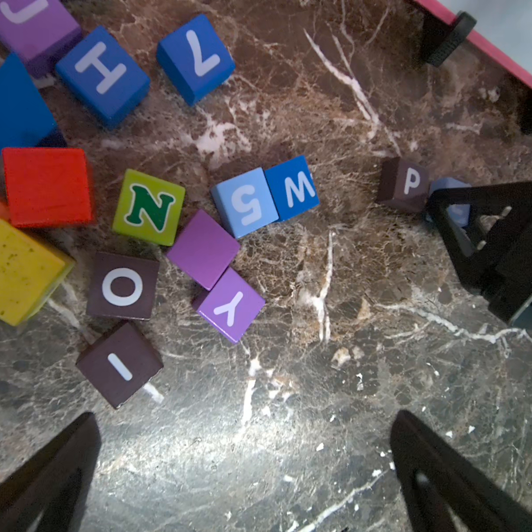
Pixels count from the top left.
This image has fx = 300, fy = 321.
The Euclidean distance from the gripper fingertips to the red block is 4.5in.
